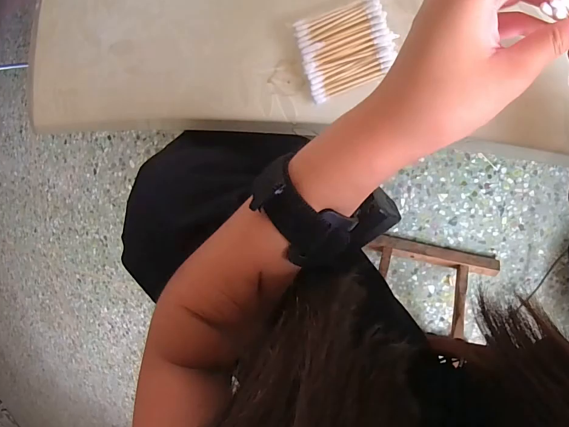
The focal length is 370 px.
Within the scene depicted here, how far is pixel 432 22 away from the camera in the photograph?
5.08 inches

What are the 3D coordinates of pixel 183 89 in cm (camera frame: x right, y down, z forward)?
(-10.2, -11.4, 33.4)

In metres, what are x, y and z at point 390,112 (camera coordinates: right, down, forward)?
(0.044, -0.044, 0.151)

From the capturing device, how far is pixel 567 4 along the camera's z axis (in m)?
0.120

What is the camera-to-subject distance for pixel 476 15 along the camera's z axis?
0.119 metres

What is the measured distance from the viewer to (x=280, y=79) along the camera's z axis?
11.89 inches

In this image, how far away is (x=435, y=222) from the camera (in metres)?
0.696

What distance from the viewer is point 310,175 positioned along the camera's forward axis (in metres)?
0.172

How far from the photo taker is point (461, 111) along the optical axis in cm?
14.1

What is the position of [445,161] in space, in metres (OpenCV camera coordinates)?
(0.301, -0.101, 0.654)

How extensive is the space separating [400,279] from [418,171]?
23.5cm

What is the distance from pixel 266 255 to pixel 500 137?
0.214 metres

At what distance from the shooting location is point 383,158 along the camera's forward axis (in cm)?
16.0

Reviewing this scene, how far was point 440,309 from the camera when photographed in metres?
0.739
